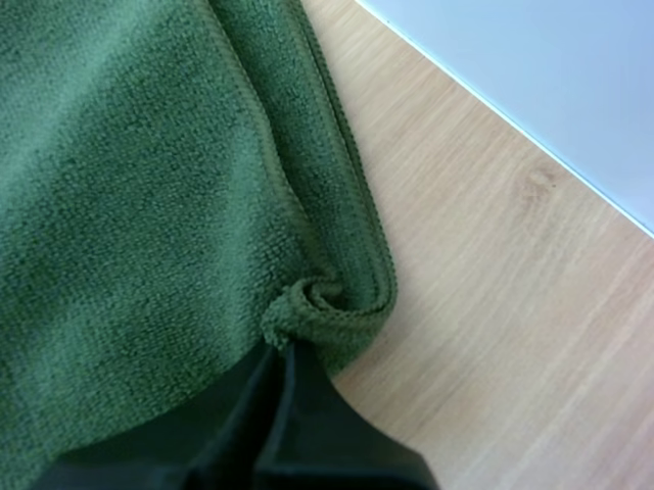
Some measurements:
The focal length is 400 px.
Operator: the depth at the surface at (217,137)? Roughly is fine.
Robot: About 0.14 meters.
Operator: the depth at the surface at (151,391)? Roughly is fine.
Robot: About 0.12 meters.
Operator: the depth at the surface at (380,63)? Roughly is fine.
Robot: About 0.15 meters.
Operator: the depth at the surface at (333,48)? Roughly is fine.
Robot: About 0.15 meters.
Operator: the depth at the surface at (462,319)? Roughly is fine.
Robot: About 0.13 meters.
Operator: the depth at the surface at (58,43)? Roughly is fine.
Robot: About 0.15 meters.
